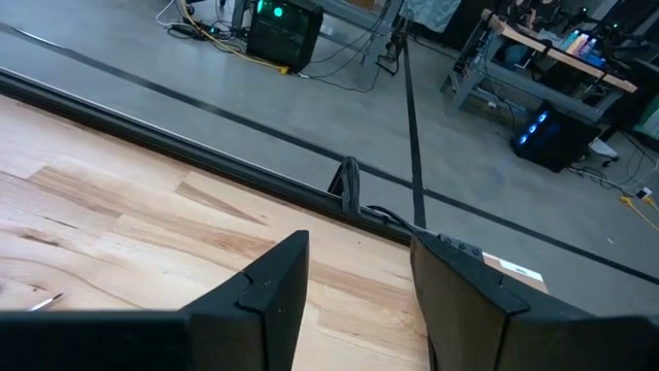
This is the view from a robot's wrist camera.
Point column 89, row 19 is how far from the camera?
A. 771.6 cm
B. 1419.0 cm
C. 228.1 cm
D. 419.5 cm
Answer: C
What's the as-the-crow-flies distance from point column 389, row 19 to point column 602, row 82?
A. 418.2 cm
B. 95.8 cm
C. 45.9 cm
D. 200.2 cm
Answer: D
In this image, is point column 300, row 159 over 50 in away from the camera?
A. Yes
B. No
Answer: A
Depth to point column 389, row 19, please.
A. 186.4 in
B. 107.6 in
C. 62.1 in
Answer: B
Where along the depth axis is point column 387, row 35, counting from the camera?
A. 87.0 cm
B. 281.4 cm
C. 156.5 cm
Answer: B
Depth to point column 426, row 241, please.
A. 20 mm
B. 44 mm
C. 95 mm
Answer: C
